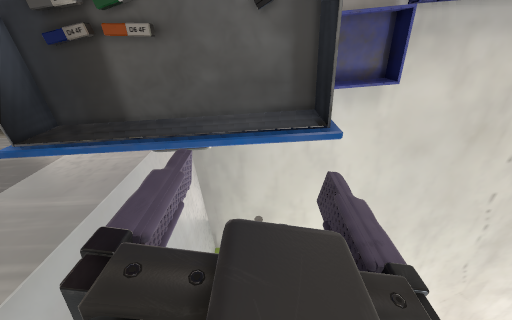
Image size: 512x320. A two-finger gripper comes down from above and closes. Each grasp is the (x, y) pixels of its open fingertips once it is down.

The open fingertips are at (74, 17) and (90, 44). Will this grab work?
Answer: Yes

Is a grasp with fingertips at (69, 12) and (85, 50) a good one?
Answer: Yes

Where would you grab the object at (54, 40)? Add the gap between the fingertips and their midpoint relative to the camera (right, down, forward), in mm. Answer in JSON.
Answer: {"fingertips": [[63, 21], [77, 46]], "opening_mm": 44, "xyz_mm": [-363, -246, 425]}

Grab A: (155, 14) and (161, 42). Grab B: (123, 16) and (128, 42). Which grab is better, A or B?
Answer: B

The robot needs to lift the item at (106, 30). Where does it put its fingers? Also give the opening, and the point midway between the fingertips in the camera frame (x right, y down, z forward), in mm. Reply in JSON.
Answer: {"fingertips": [[127, 17], [133, 41]], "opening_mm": 41, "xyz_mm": [-243, -252, 420]}

